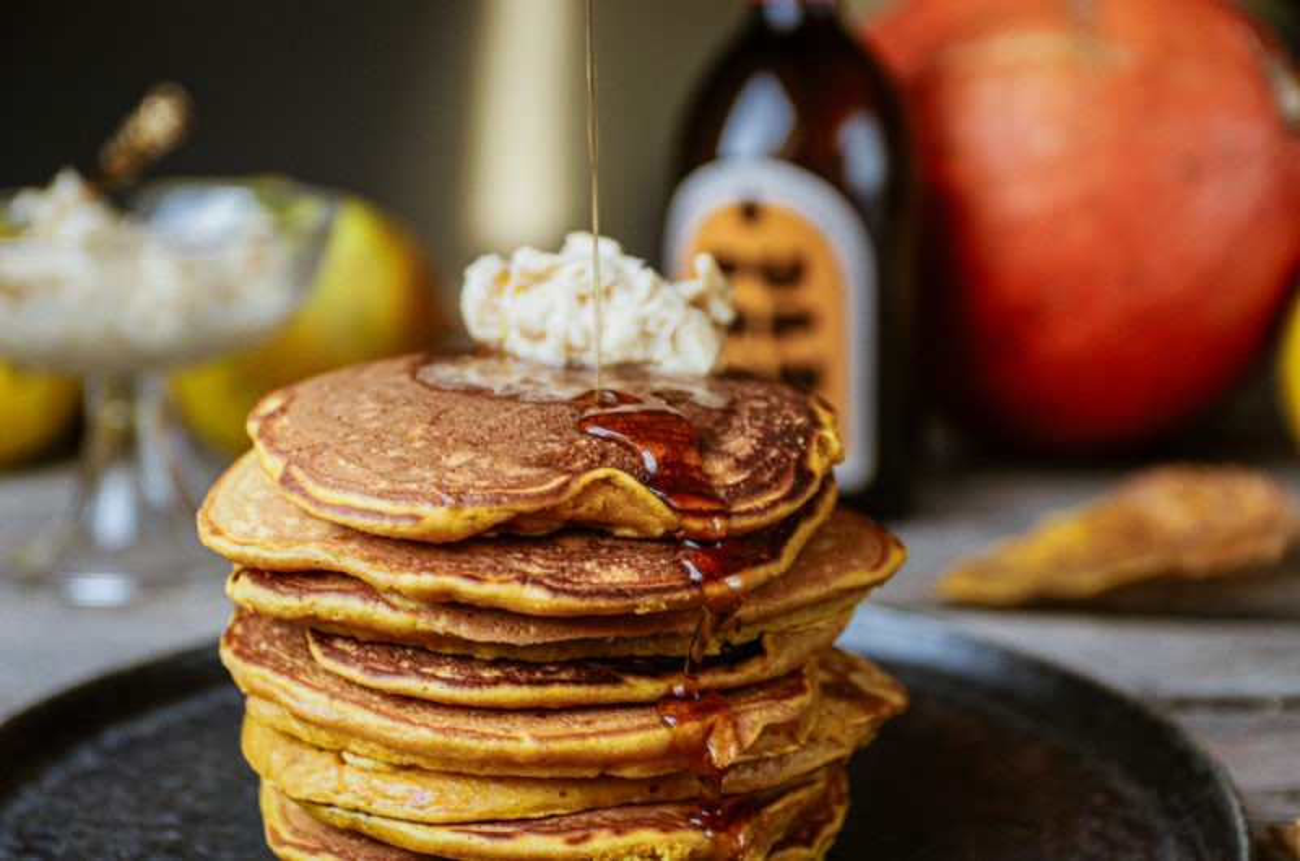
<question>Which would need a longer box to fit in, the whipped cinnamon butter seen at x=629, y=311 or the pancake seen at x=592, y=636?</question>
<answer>pancake</answer>
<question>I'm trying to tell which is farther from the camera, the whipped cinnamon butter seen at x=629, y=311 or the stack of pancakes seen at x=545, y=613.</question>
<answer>whipped cinnamon butter</answer>
